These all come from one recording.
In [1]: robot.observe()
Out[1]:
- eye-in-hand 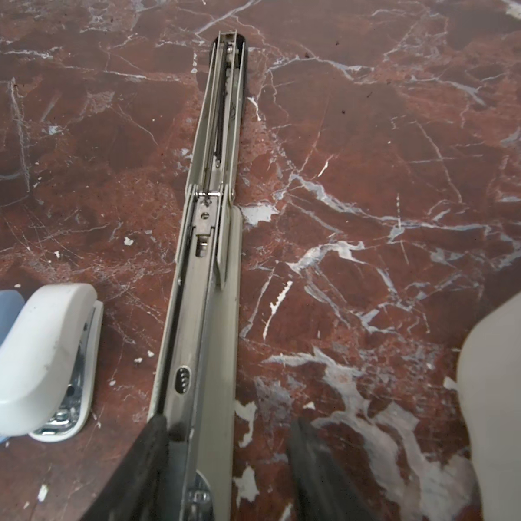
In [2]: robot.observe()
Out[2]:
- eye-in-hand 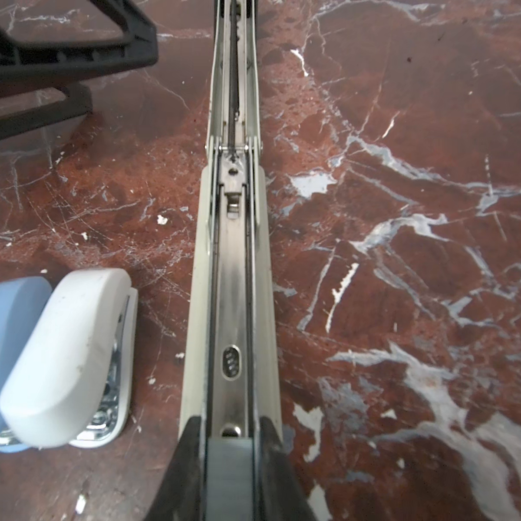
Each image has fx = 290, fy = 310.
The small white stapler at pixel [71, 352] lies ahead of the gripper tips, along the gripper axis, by 0.4 in.
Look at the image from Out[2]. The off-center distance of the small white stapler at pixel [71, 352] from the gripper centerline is 1.9 in left.
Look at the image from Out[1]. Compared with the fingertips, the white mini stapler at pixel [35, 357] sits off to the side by 2.7 in left.
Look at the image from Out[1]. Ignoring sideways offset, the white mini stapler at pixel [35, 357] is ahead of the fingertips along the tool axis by 0.9 in.
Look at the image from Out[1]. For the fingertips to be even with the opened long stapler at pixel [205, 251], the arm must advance 2.6 in.
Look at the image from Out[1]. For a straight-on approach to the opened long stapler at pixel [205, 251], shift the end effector 0.3 in left and 1.1 in up.
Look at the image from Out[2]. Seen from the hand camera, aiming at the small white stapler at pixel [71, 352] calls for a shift up.
